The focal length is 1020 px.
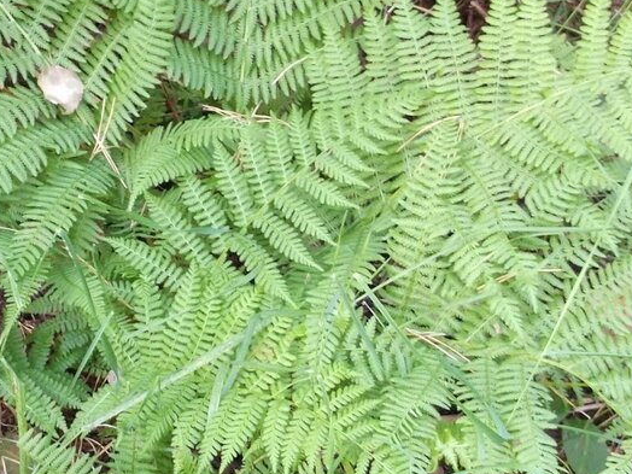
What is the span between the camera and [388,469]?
2.26 meters

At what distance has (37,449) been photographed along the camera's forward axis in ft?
7.46

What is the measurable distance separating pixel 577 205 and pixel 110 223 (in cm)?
114

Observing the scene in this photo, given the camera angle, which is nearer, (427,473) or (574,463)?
(427,473)

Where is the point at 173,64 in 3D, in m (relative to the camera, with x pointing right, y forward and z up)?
(-0.35, 2.48, 0.42)

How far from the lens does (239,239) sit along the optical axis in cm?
243

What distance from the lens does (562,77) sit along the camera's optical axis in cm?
252

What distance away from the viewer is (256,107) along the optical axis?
2511 millimetres

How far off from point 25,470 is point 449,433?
98 centimetres

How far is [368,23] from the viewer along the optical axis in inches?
99.3

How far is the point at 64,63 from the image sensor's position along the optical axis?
8.02ft

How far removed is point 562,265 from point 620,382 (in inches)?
11.7

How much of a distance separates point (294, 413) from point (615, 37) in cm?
115

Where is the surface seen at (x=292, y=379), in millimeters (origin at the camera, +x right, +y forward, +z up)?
(-57, 2377, -329)

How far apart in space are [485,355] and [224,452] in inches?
25.7

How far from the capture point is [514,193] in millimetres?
2535

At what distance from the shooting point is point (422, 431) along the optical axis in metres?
2.33

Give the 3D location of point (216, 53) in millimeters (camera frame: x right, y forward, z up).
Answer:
(-254, 2595, 466)

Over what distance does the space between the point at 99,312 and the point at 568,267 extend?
3.73 ft

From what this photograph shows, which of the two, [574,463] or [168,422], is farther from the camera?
[574,463]
